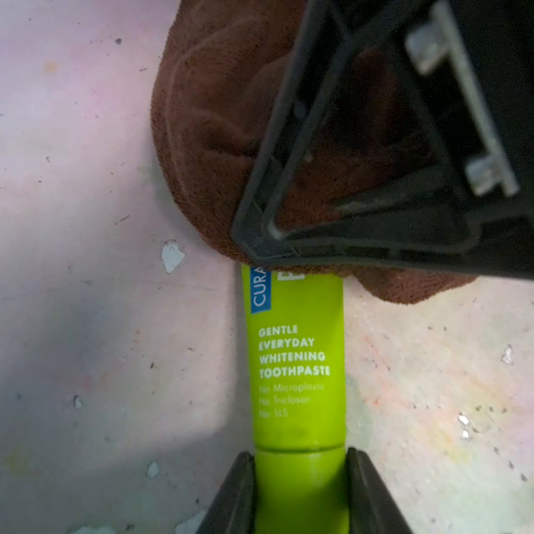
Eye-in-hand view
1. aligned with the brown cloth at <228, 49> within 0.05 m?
no
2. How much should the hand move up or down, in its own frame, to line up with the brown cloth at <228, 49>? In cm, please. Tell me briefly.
Go 10.7 cm up.
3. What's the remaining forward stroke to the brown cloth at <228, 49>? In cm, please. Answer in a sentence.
The forward distance from the fingertips along the approach axis to the brown cloth at <228, 49> is 6.1 cm.
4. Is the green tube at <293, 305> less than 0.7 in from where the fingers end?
no
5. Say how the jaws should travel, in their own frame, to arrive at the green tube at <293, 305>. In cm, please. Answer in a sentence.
Move the gripper 0.3 cm left, 4.1 cm up and 1.4 cm forward.
